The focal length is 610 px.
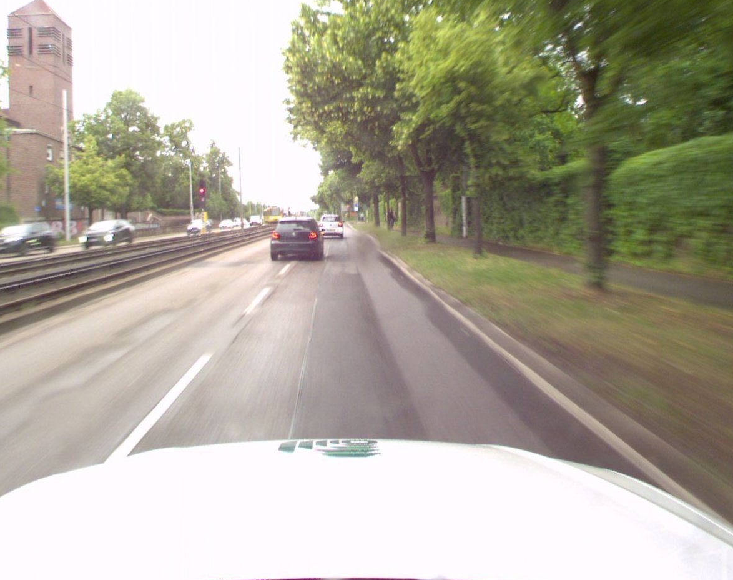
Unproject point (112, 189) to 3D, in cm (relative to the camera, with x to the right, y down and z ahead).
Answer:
(-2301, -883, 5221)

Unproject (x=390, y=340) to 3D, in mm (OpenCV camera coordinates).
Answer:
(246, 562, 7328)

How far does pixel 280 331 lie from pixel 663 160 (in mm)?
9893

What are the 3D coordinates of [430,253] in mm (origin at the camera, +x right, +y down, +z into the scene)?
(1777, -1097, 17836)

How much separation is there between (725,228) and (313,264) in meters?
10.3

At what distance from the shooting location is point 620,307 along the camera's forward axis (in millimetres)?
8425

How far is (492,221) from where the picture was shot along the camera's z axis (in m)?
26.6

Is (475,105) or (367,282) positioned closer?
(367,282)

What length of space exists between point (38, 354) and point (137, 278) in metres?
7.11

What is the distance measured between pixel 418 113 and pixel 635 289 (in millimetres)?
10328

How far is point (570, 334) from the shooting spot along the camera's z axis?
6.58 m

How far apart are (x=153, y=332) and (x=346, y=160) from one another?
37849 millimetres

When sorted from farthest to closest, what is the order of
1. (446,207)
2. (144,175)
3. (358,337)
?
(144,175) > (446,207) > (358,337)

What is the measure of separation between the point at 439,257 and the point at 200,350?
10747 millimetres

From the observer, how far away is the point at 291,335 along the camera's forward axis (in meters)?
7.60

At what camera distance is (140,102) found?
61689mm

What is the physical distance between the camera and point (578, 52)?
9631 millimetres

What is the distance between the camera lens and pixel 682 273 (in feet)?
40.9

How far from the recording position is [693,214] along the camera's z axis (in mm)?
12759

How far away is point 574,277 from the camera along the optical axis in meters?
11.4

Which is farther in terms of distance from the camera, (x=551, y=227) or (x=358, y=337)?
(x=551, y=227)

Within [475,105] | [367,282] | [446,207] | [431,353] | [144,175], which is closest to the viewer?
[431,353]
